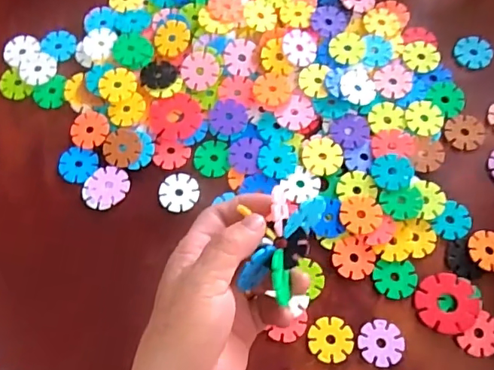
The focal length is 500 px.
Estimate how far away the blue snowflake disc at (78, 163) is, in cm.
41.2
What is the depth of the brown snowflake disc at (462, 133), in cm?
41.0
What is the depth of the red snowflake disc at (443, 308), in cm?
36.6
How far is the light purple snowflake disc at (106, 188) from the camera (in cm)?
40.3
